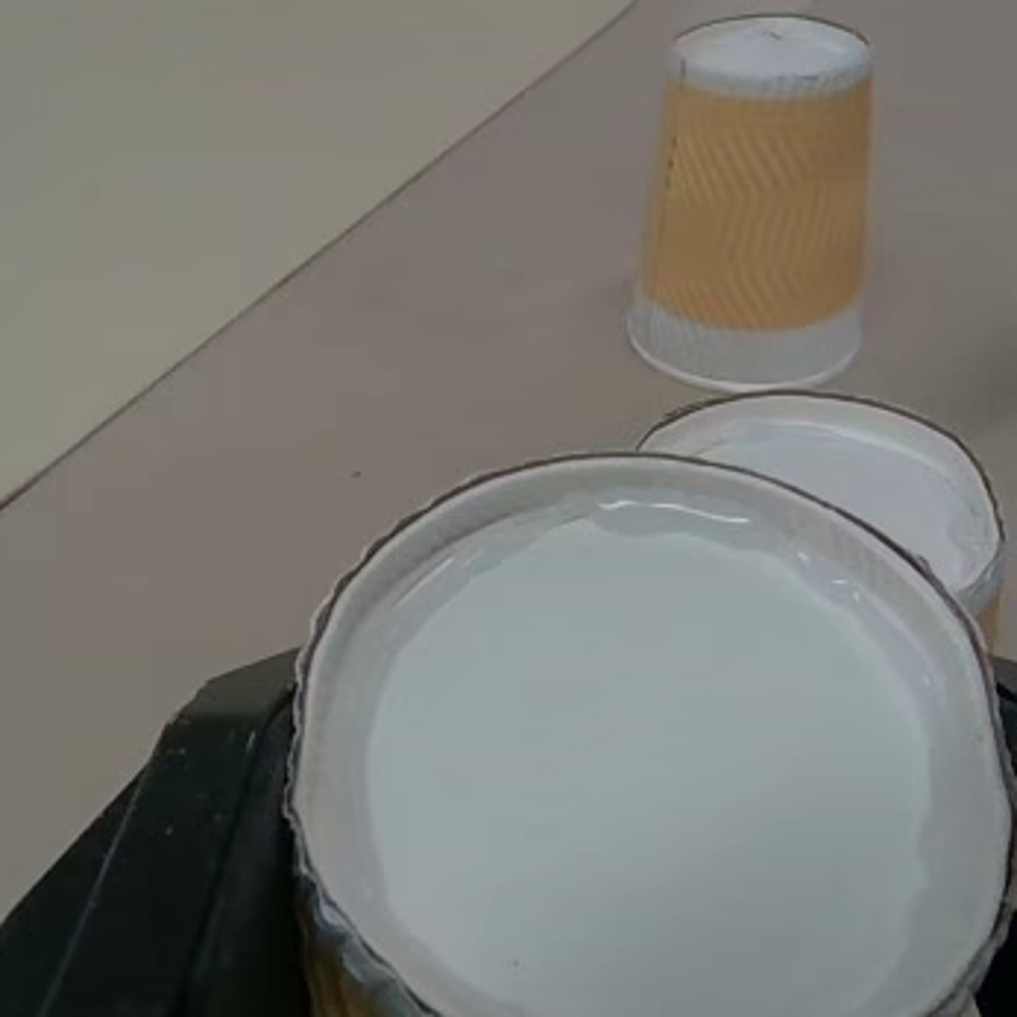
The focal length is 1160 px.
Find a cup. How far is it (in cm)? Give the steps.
Pixel: (657, 819)
Edge pixels: (302, 887), (1014, 867)
Apparent size = sqrt((1014 - 302)^2 + (887 - 867)^2) = 712 px
True size ≈ 4.5 cm
Depth = focal length * true size / apparent size = 1160 * 4.5 / 712 = 7.3 cm
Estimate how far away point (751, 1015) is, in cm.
6.9
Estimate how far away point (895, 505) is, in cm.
17.0
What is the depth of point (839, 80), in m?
0.301
